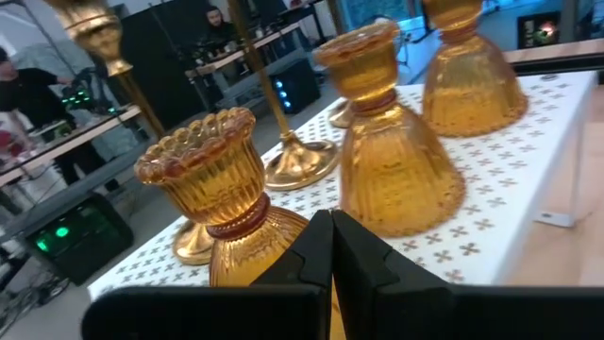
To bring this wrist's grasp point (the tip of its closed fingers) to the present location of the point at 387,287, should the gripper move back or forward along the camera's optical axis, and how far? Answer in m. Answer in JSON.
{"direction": "back", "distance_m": 0.052}

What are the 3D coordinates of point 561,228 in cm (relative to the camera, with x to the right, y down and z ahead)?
(24.2, 5.1, 28.5)

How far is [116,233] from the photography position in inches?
88.35

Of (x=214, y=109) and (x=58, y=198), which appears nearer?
(x=58, y=198)

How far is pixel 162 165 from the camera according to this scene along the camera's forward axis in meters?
0.09

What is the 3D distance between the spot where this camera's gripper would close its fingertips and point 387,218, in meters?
0.06

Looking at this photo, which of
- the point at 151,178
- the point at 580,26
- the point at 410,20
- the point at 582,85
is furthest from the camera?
the point at 410,20

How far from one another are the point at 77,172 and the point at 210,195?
305.9 cm

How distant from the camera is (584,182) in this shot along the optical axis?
0.32 metres

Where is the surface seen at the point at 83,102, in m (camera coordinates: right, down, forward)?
(-1.960, -0.636, 2.690)

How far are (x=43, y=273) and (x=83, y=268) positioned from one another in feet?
1.11

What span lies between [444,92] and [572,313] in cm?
19.7

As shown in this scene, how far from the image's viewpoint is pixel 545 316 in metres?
0.04

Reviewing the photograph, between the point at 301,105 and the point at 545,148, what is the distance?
3.29 meters

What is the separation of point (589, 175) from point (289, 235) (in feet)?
1.24

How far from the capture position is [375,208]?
0.522ft

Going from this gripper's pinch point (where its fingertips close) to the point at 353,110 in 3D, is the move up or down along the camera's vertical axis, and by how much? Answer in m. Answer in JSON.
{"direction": "up", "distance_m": 0.051}

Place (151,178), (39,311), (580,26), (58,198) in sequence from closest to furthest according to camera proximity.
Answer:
(151,178) → (580,26) → (39,311) → (58,198)

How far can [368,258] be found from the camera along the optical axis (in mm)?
70

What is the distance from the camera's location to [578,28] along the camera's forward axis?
4.931 feet

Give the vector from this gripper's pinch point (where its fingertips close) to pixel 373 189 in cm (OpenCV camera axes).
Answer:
(2.6, -1.1, 4.9)

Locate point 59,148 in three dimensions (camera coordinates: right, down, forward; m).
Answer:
(-1.773, -0.184, 2.198)

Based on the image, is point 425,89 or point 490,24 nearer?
point 425,89

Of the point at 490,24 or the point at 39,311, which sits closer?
the point at 39,311

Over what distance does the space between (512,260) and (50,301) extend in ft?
8.82

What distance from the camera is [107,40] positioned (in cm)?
15.4

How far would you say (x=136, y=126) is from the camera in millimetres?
2584
